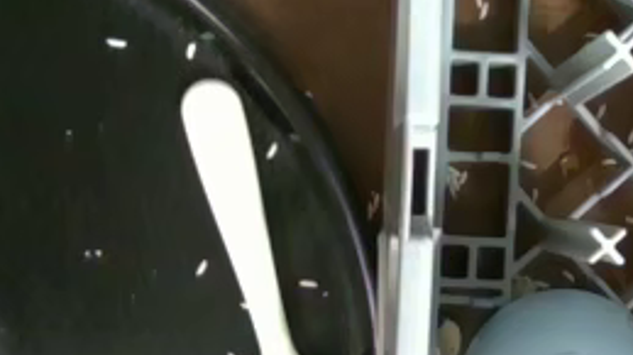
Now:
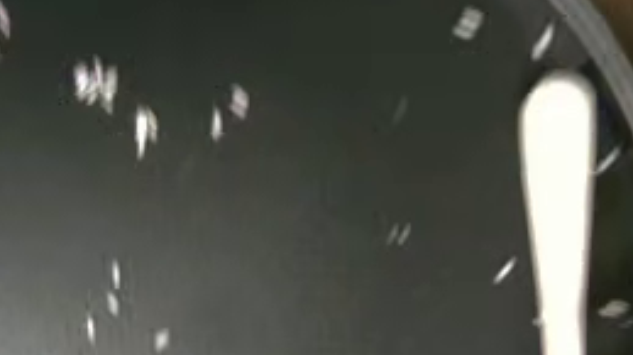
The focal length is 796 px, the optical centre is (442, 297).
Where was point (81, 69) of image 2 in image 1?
out of view
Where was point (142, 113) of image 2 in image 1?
out of view
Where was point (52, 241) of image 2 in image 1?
out of view
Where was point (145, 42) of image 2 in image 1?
out of view
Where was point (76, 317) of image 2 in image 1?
out of view
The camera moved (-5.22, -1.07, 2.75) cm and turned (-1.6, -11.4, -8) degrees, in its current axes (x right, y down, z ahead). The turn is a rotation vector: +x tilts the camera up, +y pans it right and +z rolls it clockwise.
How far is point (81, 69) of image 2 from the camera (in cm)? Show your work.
In image 1: out of view, so can't triangulate
Depth by eye: about 30.6 cm
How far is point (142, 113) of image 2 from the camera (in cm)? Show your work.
In image 1: out of view, so can't triangulate
Depth by eye: about 30.5 cm
